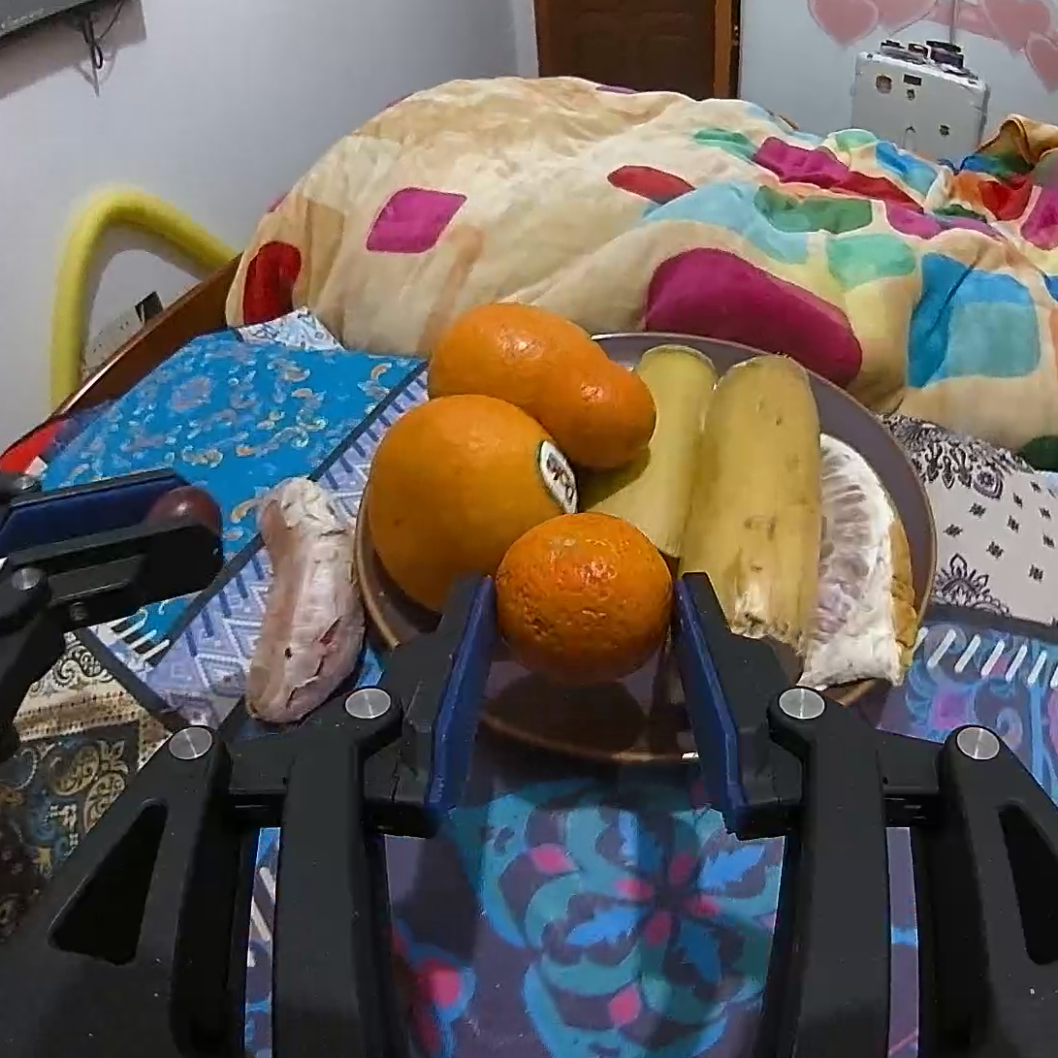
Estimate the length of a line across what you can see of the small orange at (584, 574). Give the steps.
Actual size ≈ 3.5 cm
Opposite edges: (584, 512), (584, 685)
Size in pixels = 685 − 512 = 173 px
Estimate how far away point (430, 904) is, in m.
0.113
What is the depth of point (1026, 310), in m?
0.380
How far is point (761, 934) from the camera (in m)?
0.104
